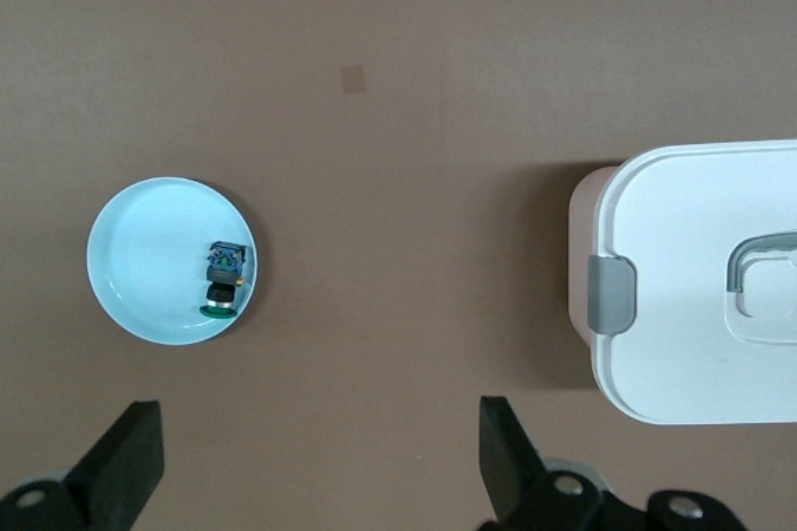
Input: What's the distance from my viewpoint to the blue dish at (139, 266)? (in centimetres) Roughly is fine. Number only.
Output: 59
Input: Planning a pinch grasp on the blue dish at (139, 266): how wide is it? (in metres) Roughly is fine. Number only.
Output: 0.18
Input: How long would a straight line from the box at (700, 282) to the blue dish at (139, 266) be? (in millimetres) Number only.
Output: 544
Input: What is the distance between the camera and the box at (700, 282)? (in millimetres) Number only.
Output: 433
